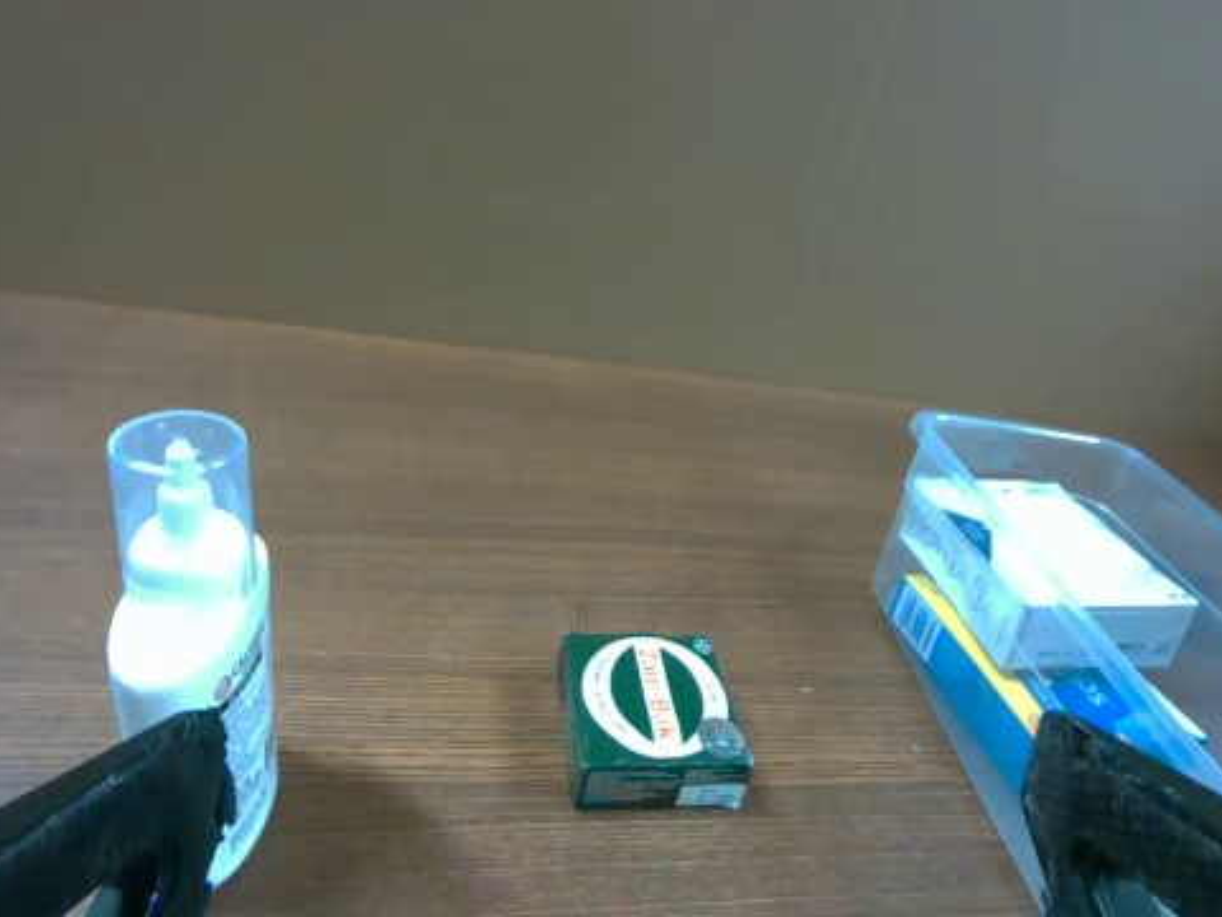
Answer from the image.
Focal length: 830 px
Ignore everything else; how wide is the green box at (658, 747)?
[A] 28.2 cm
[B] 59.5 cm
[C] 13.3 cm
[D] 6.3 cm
D

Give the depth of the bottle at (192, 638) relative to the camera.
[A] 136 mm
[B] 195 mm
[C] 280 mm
B

